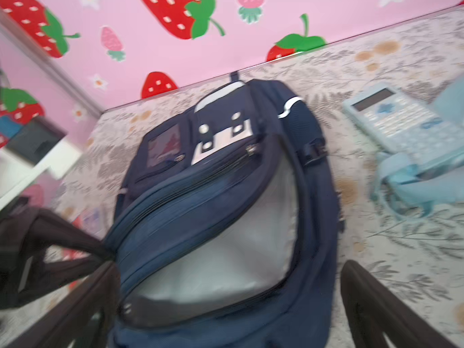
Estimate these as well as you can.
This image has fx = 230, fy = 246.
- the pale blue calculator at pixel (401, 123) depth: 310 mm
